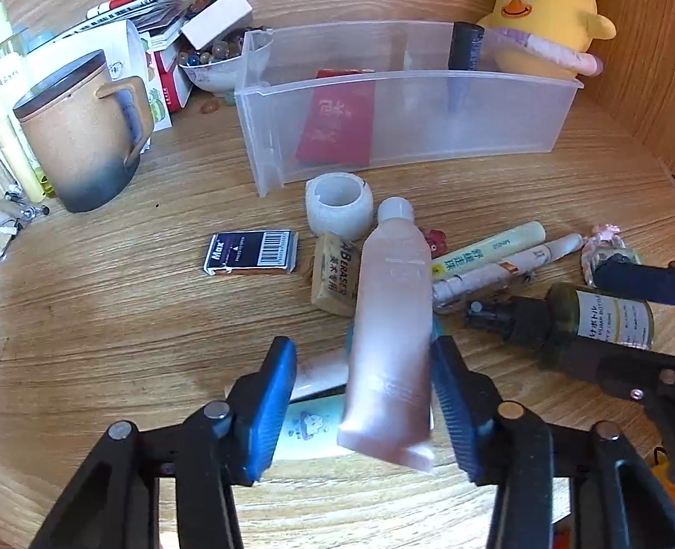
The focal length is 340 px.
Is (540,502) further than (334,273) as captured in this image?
No

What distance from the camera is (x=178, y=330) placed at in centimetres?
16.8

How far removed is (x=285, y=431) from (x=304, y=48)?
12.58 inches

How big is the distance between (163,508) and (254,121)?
208 mm

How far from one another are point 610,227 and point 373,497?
8.88 inches

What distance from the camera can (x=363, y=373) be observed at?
110 millimetres

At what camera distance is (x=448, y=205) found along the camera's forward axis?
212mm

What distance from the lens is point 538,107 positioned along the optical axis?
20.4 cm

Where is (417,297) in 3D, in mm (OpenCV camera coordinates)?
(30, 9, 125)

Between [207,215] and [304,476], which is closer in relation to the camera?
[304,476]

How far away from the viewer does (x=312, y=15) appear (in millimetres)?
335

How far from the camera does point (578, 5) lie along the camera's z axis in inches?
8.42

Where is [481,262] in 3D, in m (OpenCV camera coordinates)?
(0.073, -0.006, 0.162)

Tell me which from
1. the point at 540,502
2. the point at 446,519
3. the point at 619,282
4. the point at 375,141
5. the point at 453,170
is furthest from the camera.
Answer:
the point at 453,170

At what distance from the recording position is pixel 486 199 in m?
0.215

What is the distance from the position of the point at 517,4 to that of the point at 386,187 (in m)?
0.309

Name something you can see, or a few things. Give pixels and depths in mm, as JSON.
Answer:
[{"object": "red packet", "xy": [337, 127], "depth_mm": 198}, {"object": "dark upright cylinder", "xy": [465, 49], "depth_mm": 217}]

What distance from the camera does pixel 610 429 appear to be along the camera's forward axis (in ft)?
0.188
